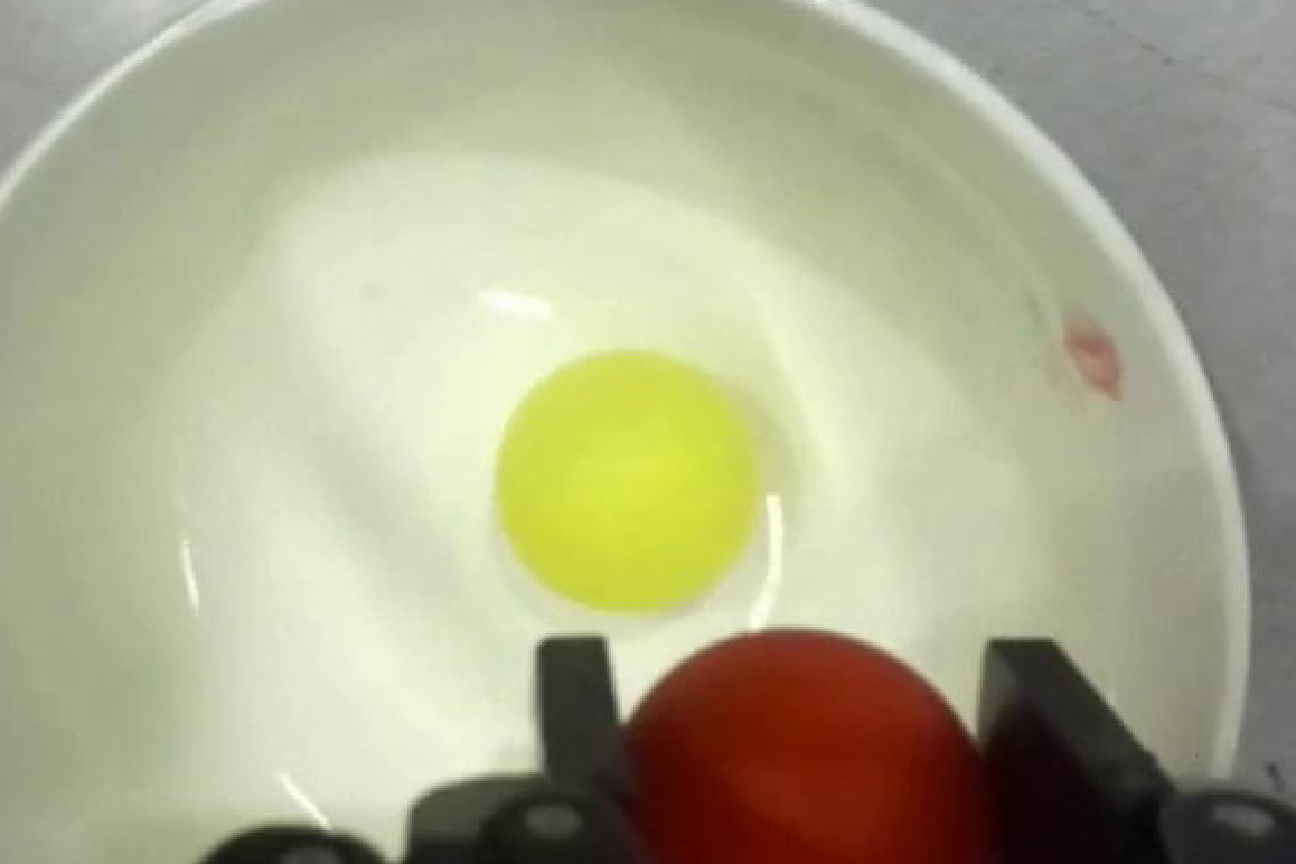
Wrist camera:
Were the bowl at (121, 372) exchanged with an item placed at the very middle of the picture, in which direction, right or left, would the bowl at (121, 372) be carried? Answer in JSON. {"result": "right"}
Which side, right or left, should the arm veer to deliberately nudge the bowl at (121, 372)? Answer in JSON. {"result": "left"}
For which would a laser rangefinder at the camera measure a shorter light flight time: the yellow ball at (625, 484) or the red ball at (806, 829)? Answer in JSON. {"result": "the red ball"}
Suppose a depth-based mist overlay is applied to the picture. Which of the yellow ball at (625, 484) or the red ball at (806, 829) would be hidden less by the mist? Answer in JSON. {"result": "the red ball"}
